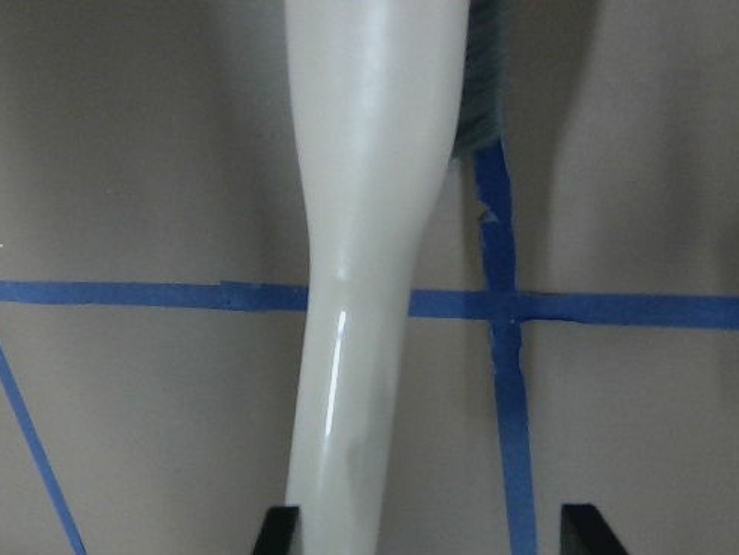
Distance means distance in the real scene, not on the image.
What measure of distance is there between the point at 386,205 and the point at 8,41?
6.38 inches

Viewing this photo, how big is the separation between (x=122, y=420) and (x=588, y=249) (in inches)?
7.98

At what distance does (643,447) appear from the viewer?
0.22 metres

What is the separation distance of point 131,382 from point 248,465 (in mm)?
58

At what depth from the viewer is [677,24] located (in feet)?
0.56

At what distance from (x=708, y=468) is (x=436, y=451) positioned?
0.283 ft

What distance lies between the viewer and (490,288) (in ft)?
0.70

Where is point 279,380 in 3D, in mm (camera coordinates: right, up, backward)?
(-33, -38, -256)

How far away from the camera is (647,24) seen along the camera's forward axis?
17.5cm

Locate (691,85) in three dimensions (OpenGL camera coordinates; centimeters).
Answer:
(8.1, 4.8, -17.6)

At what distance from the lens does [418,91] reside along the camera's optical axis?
6.07 inches

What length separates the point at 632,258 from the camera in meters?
0.20

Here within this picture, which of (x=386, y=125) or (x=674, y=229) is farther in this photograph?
(x=674, y=229)

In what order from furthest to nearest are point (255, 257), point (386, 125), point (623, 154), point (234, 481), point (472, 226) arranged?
1. point (234, 481)
2. point (255, 257)
3. point (472, 226)
4. point (623, 154)
5. point (386, 125)

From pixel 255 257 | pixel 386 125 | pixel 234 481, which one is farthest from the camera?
pixel 234 481

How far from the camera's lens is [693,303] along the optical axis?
196mm

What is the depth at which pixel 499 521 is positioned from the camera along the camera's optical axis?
9.67 inches

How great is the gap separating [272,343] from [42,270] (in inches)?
3.94

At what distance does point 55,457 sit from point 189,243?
145mm

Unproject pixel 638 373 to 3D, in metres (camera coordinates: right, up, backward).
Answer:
(0.081, -0.029, -0.208)

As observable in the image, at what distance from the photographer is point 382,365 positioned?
0.568 feet

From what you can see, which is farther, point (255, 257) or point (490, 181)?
point (255, 257)

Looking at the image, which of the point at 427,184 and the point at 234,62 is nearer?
the point at 427,184
